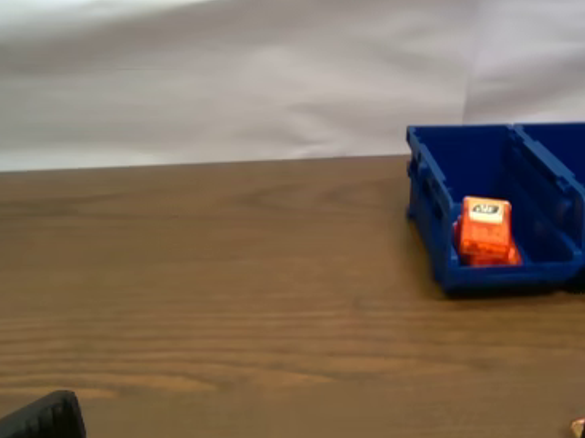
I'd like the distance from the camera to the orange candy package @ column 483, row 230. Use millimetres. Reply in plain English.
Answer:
Close to 388 mm.
